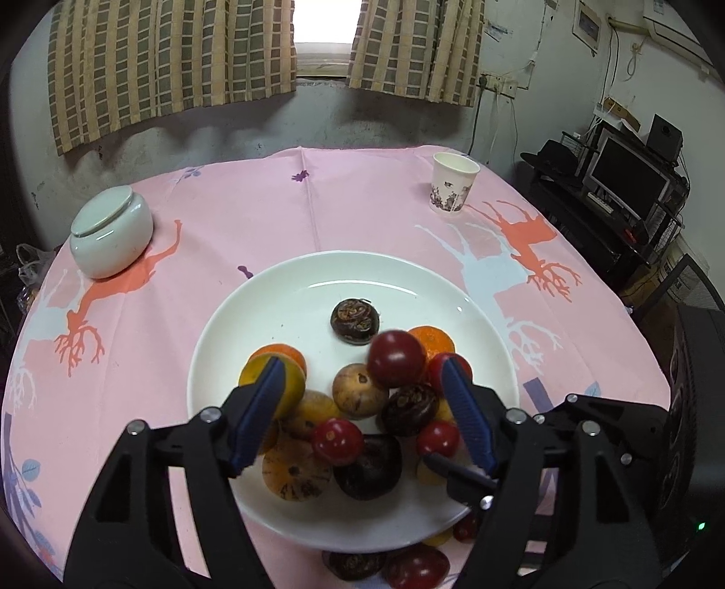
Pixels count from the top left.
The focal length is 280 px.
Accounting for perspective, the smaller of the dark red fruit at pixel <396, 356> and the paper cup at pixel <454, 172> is the dark red fruit.
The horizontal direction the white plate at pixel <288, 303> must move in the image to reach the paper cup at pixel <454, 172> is right.
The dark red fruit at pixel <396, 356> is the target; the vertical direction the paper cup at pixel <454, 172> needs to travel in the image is down.
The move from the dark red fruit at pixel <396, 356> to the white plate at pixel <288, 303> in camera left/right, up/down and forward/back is 4 inches to the left, 1 inch up and 3 inches forward.
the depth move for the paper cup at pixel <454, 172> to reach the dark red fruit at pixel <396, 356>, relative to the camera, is closer
